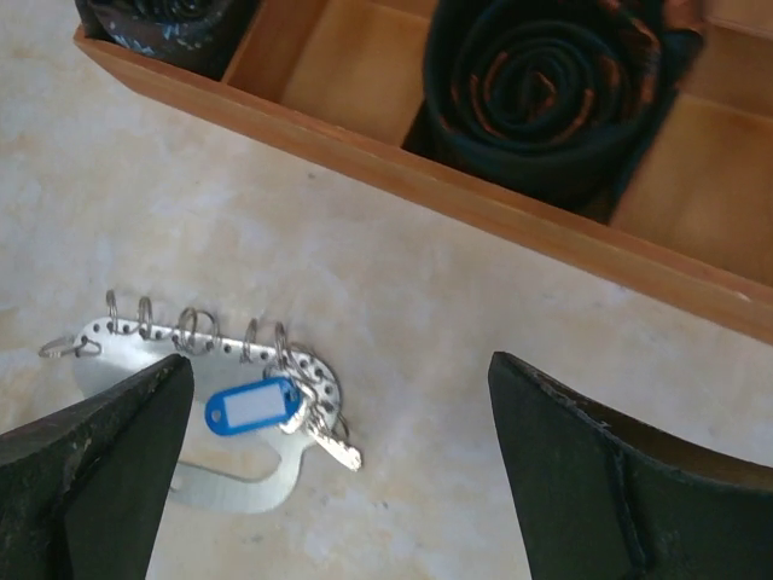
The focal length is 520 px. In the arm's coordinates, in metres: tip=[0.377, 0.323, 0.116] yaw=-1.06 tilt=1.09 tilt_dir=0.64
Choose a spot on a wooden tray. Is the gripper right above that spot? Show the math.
Wooden tray: pixel (733, 235)
Where the gripper would land: (393, 379)
Gap right in the image: about 0.142 m
Gap up in the image: about 0.057 m
Image right, in the arm's axes = (cos(yaw), sin(yaw)) = (cos(-1.06), sin(-1.06)) = (0.489, -0.872)
Image up, in the arm's axes = (-sin(yaw), cos(yaw)) = (0.872, 0.489)
Move = gap right * image right + gap up * image up = 0.142 * (0.489, -0.872) + 0.057 * (0.872, 0.489) = (0.119, -0.096) m
Target = tip + move = (0.377, 0.323) + (0.119, -0.096) = (0.496, 0.227) m
Length of the move = sqrt(0.119^2 + (-0.096)^2) = 0.153 m
Lined up (within 0.02 m)? 0.153 >= 0.02, so no
